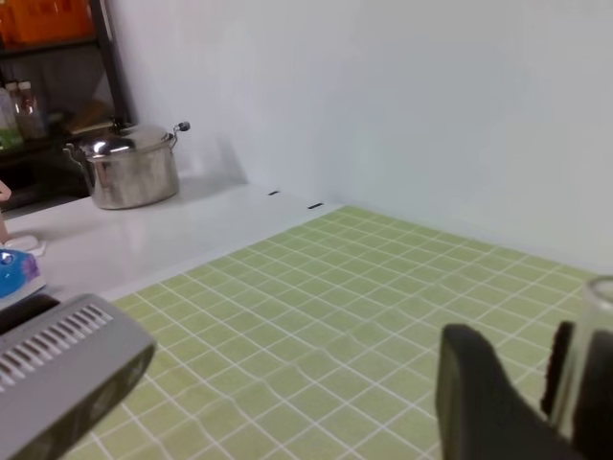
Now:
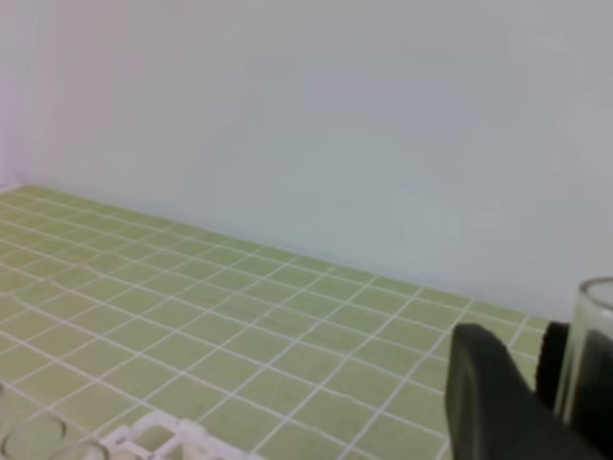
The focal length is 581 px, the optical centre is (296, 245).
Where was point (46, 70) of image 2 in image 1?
[378, 114]
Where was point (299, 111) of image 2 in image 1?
out of view
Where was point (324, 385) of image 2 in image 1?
out of view
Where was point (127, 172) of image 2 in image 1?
[449, 200]
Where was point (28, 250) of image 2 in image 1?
[383, 268]
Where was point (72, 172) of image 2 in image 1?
[391, 198]
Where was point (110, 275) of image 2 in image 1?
[466, 295]
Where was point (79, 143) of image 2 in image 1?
[403, 174]
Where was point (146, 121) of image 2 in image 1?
[476, 158]
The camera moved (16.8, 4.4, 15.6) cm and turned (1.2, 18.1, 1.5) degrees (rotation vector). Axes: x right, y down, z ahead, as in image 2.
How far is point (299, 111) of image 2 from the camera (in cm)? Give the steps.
In image 1: out of view, so can't triangulate
Depth by eye ≈ 59.2 cm
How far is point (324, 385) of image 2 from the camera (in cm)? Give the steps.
In image 1: out of view, so can't triangulate
Depth by eye ≈ 42.0 cm
